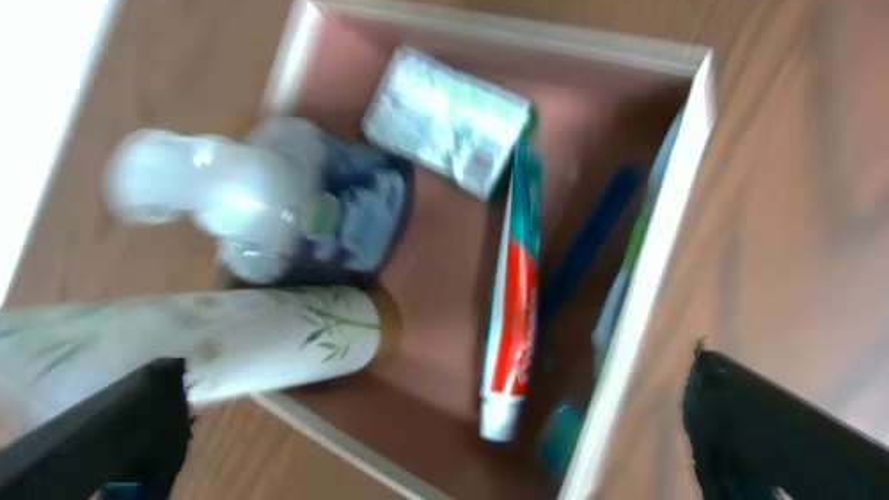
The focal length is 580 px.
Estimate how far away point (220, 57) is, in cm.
44.5
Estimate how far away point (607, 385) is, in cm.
20.1
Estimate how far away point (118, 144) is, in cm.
48.5
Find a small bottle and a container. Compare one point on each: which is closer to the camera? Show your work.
Small bottle: at (297, 195), depth ≈ 25.6 cm
Container: at (623, 112), depth ≈ 29.3 cm
Compare the depths: 25.6 < 29.3
Closer to the camera: small bottle
